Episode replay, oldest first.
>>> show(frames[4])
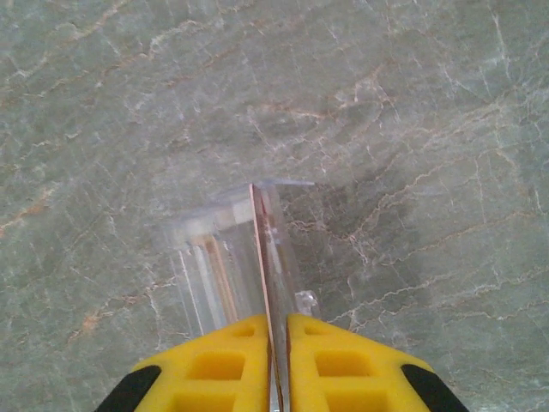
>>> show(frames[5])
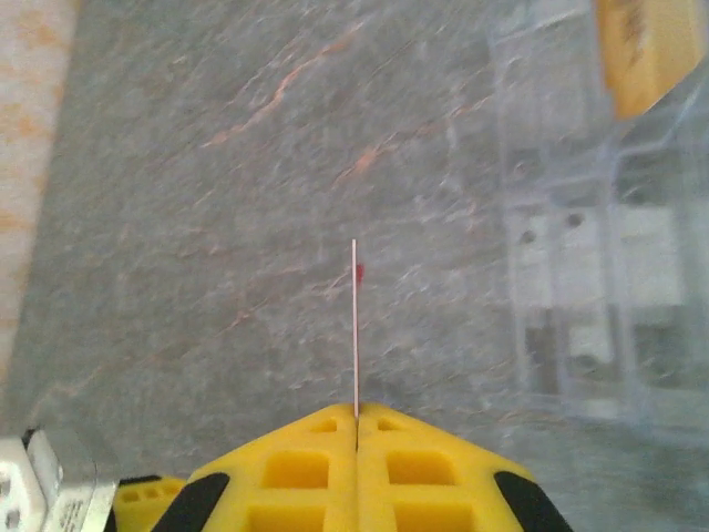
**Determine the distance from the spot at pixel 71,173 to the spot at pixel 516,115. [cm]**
55.9cm

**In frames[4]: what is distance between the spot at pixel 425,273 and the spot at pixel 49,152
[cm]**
27.2cm

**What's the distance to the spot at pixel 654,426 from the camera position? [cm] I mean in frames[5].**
18.3cm

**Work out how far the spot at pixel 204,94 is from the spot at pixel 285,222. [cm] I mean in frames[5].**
17.7cm

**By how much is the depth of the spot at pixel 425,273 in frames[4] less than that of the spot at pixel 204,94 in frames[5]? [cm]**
22.4cm

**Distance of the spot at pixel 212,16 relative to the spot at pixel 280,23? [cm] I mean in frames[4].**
4.5cm

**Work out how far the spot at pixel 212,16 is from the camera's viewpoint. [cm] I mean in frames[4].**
20.7cm

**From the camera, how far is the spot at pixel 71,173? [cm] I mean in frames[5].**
55.4cm

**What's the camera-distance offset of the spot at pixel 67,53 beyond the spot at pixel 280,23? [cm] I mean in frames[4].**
4.4cm

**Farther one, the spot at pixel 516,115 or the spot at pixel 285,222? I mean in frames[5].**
The spot at pixel 285,222

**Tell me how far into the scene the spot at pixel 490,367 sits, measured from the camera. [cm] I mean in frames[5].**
22.6cm

